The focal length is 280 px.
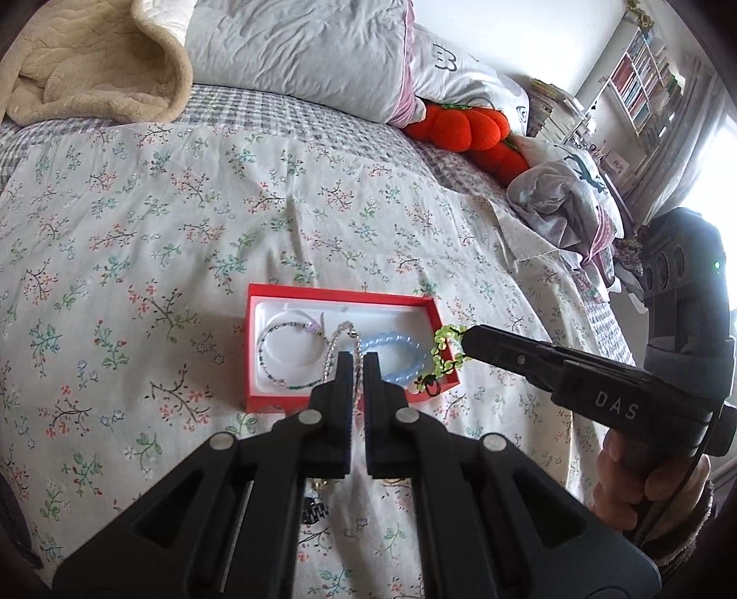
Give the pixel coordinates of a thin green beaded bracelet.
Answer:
[288, 353]

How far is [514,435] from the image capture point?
0.947 feet

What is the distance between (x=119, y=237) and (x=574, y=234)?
979 millimetres

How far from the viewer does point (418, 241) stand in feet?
1.494

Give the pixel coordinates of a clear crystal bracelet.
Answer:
(343, 341)

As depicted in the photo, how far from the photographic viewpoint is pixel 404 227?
462 millimetres

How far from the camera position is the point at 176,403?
0.180m

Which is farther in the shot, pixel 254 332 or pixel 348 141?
pixel 348 141

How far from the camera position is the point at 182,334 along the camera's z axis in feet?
0.696

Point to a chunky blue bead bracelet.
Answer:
(406, 357)

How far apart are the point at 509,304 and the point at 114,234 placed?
1.914 ft

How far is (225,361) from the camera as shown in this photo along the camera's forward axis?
8.78 inches

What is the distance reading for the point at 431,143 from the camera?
0.768 meters

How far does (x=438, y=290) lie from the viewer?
37.5 cm

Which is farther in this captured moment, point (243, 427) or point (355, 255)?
point (355, 255)

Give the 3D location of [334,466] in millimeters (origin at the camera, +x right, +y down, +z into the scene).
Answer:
(-6, 48, 67)

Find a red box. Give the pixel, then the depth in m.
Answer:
(258, 347), 0.206 m

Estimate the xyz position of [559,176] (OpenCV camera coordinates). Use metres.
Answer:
(0.545, -0.305, 0.570)

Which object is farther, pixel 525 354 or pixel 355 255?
pixel 355 255

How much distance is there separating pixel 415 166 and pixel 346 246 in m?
0.315

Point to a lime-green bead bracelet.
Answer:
[445,353]

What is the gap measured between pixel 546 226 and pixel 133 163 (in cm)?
88.8
